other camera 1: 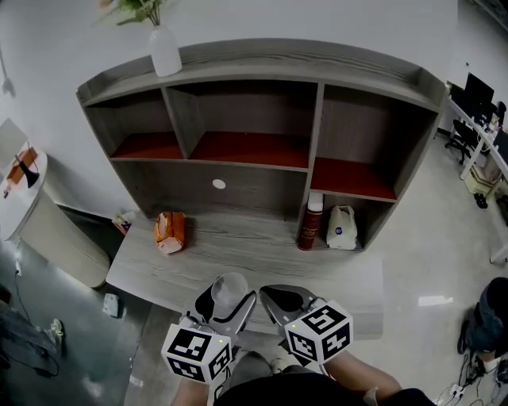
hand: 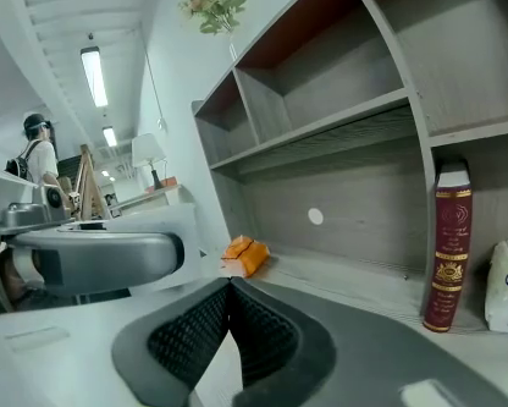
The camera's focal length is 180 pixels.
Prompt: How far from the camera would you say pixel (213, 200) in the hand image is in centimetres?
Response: Approx. 112.3 centimetres

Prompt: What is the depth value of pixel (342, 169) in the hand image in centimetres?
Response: Approx. 40.8 centimetres

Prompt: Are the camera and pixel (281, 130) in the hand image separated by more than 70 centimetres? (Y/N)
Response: N

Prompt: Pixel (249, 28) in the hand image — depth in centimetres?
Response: Approx. 41.8 centimetres

